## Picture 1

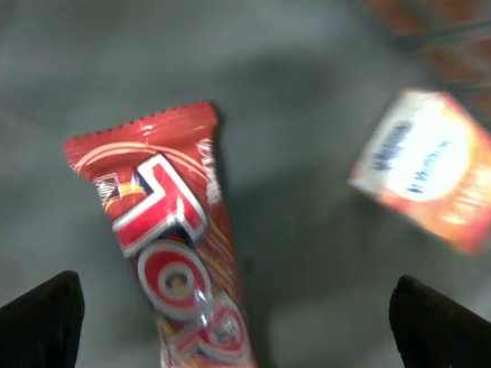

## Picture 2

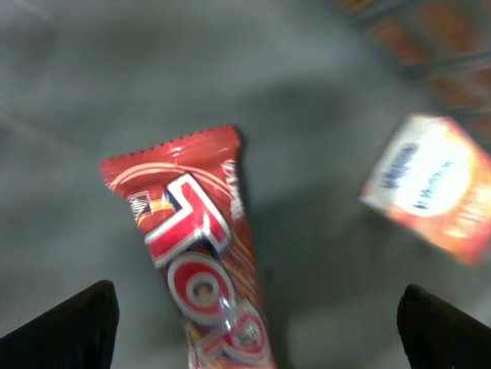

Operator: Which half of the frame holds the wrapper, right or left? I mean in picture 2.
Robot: right
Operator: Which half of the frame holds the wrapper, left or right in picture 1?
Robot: right
